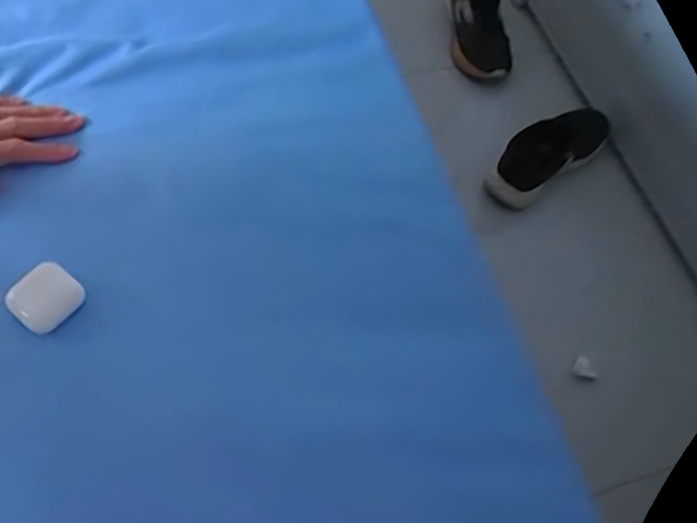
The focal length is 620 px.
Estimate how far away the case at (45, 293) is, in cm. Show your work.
Edge pixels: (19, 321), (71, 275)
Physical size ≈ 5.0 cm
Apparent size = √((71 - 19)² + (321 - 275)²) = 69 px
Distance from the camera = focal length · physical size / apparent size = 620 · 5.0 / 69 = 44.9 cm
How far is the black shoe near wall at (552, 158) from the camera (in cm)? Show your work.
Edge pixels: (488, 193), (601, 112)
Physical size ≈ 24.7 cm
Apparent size = √((601 - 488)² + (193 - 112)²) = 139 px
Distance from the camera = focal length · physical size / apparent size = 620 · 24.7 / 139 = 110.2 cm
